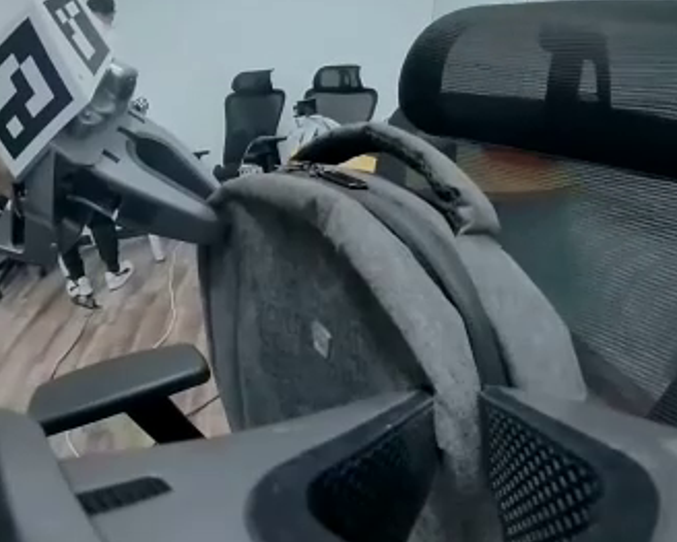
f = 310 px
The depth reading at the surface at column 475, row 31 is 1 ft.
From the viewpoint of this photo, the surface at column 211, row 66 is 7 ft away.
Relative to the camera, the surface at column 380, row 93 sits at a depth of 7 ft.
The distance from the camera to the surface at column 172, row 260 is 7 ft.
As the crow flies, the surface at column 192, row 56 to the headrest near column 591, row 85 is 9 ft.
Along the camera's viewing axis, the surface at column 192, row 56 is 7 ft out.
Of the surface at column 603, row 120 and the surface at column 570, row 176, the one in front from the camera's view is the surface at column 603, row 120.
